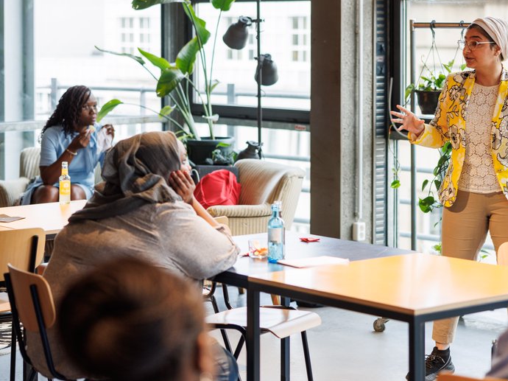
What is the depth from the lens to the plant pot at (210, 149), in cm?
769.9
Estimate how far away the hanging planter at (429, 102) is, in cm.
616.8
